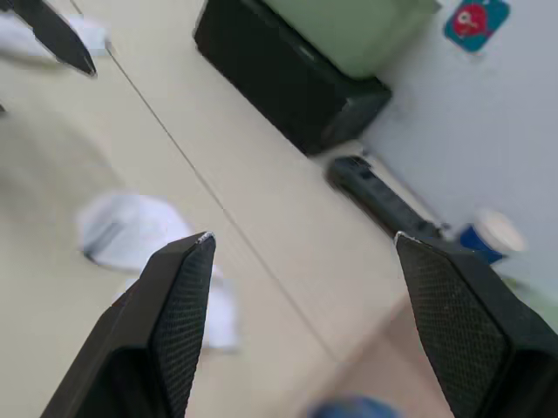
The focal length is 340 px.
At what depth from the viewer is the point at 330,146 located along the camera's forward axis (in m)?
0.60

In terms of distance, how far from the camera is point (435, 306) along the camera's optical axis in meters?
0.08

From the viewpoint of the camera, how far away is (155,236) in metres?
0.30

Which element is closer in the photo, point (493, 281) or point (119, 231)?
point (493, 281)

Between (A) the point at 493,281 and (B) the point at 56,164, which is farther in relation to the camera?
(B) the point at 56,164

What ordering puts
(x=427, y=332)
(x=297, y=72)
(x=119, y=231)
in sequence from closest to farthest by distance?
(x=427, y=332) → (x=119, y=231) → (x=297, y=72)

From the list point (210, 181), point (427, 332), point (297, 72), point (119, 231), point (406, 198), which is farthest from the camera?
point (406, 198)

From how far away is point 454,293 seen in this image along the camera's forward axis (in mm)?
72

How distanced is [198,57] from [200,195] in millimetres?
334

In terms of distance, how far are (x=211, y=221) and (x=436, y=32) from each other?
498 mm

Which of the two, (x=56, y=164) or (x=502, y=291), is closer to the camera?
(x=502, y=291)

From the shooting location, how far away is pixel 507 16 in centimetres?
49.8

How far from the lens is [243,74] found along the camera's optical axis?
0.56m

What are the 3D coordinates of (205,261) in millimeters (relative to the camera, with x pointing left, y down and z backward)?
(20, 15, -95)

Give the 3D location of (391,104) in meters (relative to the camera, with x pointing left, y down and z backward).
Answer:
(-0.214, -0.194, -0.637)

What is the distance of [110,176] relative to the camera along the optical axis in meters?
0.33

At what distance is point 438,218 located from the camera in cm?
62.9

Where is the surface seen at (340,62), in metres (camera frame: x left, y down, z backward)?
(-0.098, -0.228, -0.530)

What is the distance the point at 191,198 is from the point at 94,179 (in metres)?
0.09

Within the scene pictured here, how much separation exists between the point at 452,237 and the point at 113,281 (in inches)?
19.48

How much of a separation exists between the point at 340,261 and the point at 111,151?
28.9 cm

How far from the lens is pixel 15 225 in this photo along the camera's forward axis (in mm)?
255

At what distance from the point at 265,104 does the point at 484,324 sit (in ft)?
1.75
